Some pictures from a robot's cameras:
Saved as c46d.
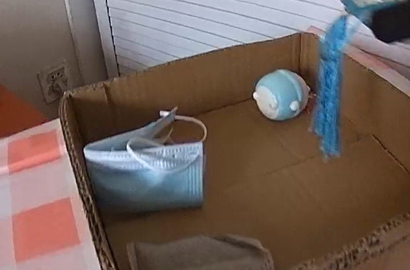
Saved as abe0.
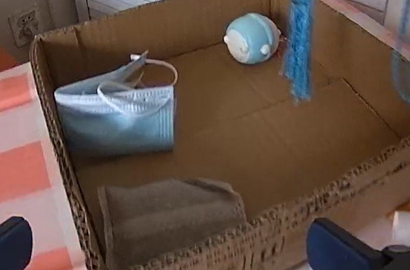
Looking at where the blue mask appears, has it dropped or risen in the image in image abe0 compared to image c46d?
risen
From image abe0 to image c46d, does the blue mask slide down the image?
yes
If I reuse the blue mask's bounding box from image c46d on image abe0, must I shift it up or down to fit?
up
